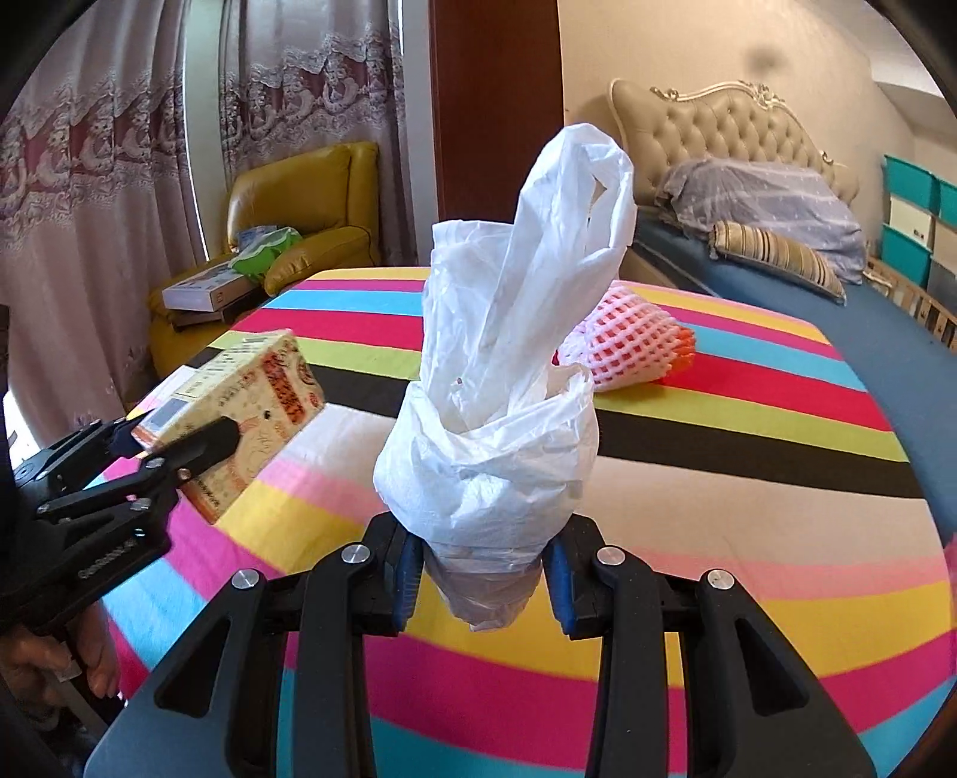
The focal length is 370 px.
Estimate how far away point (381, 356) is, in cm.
32.0
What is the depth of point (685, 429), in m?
0.226
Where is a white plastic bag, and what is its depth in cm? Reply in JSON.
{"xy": [490, 452], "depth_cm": 8.0}
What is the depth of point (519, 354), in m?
0.083
